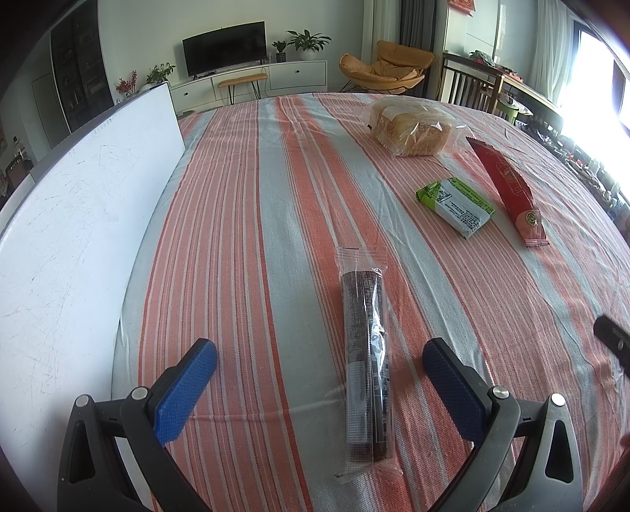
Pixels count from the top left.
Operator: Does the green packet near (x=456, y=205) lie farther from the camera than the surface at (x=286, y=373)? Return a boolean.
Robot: true
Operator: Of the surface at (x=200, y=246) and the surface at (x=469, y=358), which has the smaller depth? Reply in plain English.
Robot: Of the surface at (x=200, y=246) and the surface at (x=469, y=358), the lower depth value goes to the surface at (x=469, y=358).
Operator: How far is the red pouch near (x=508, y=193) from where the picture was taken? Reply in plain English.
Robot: Relative to the camera, the red pouch near (x=508, y=193) sits at a depth of 169 mm.
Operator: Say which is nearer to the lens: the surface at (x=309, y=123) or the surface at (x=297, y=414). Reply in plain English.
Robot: Comparing how far the surface at (x=309, y=123) and the surface at (x=297, y=414) are from the camera, the nearer is the surface at (x=297, y=414).
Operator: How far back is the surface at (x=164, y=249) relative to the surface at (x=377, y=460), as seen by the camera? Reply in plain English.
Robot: Subtracting the depth of the surface at (x=377, y=460) from that of the surface at (x=164, y=249) gives 77 mm.
